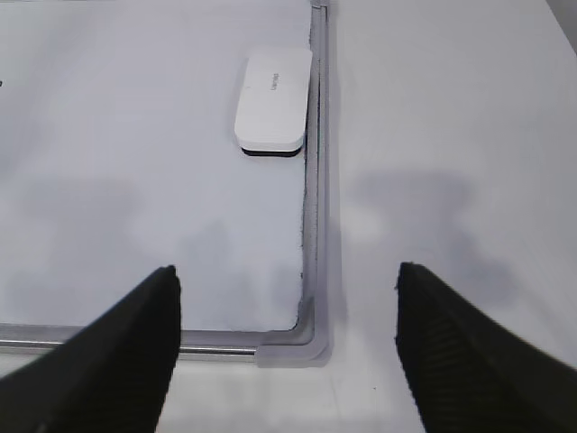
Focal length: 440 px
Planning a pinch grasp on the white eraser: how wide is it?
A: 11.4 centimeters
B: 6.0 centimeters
B
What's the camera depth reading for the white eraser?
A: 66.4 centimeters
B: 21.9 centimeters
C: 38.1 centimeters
C
